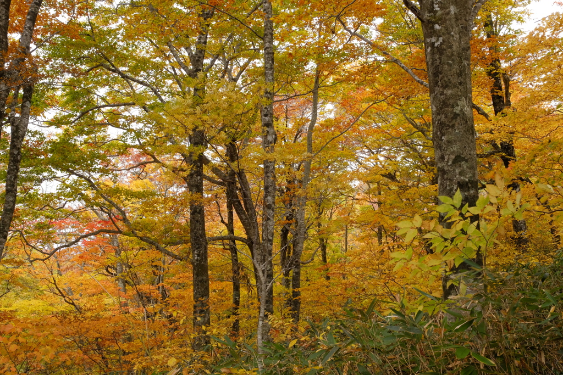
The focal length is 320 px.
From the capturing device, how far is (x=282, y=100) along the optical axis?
285 inches

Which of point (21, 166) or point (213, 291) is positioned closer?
point (21, 166)

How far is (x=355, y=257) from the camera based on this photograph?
8867mm

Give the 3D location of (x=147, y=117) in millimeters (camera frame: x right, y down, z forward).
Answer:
(-3062, -1603, 7293)

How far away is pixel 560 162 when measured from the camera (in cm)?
341

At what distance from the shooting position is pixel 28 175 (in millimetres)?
7504

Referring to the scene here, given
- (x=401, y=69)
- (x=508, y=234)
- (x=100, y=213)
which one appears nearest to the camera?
(x=508, y=234)

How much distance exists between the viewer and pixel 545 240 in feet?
23.0

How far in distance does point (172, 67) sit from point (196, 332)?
23.0 ft

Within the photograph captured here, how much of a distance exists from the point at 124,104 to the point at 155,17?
8.03 ft

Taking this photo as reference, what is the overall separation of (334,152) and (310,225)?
7.66ft

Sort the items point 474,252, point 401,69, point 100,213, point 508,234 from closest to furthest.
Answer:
point 474,252 < point 508,234 < point 401,69 < point 100,213

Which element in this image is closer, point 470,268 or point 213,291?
point 470,268

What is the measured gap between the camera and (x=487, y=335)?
1077 mm

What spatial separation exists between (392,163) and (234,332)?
686 centimetres

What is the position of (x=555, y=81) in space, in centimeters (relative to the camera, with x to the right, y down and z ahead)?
(566, -219, 662)

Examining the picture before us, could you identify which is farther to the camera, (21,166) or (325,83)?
(325,83)

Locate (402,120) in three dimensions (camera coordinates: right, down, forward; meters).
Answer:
(3.62, -2.00, 9.55)

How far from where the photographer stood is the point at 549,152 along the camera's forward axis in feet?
12.2

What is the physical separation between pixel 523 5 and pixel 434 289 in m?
8.86

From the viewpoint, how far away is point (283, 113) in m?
12.2

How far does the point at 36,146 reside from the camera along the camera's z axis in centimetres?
764

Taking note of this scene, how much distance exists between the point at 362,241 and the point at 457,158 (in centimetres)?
669
